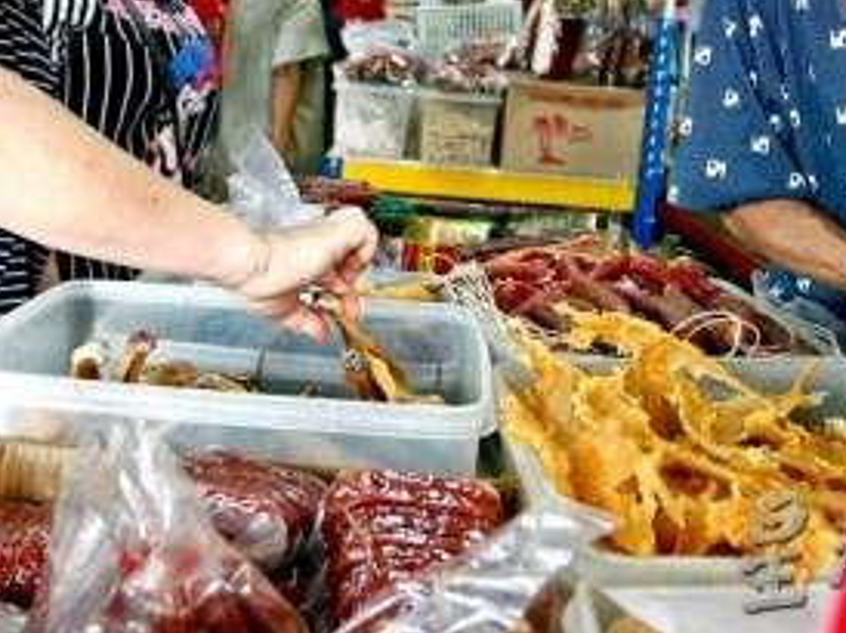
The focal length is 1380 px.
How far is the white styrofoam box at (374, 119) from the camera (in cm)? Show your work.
Endpoints: (335, 118), (411, 118)
Real size ≈ 24.6 cm
Apparent size = 411 − 335 = 76 px
Distance from the camera = focal length × real size ÷ apparent size = 1380 × 24.6 ÷ 76 = 446.7 cm
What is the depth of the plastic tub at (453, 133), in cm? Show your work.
Endpoints: (416, 126), (498, 126)
Real size ≈ 25.3 cm
Apparent size = 498 − 416 = 82 px
Distance from the camera = focal length × real size ÷ apparent size = 1380 × 25.3 ÷ 82 = 425.8 cm
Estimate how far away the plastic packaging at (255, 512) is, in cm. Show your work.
Endpoints: (194, 483), (325, 483)
Real size ≈ 9.5 cm
Apparent size = 325 − 194 = 131 px
Distance from the camera = focal length × real size ÷ apparent size = 1380 × 9.5 ÷ 131 = 100.1 cm
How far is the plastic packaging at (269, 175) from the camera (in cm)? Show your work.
Endpoints: (249, 136), (315, 219)
Real size ≈ 13.5 cm
Apparent size = √((315 − 249)² + (219 − 136)²) = 106 px
Distance from the camera = focal length × real size ÷ apparent size = 1380 × 13.5 ÷ 106 = 175.8 cm
